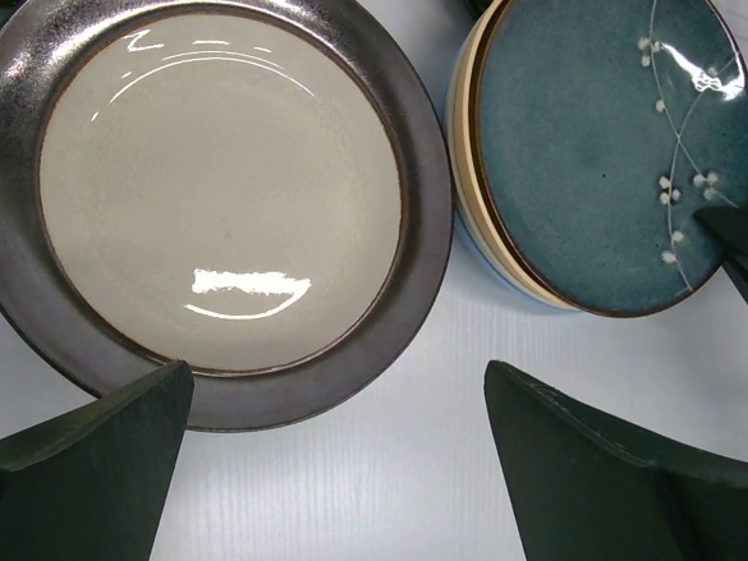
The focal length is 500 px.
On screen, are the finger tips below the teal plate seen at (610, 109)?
yes
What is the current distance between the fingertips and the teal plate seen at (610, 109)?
roughly 0.275 m
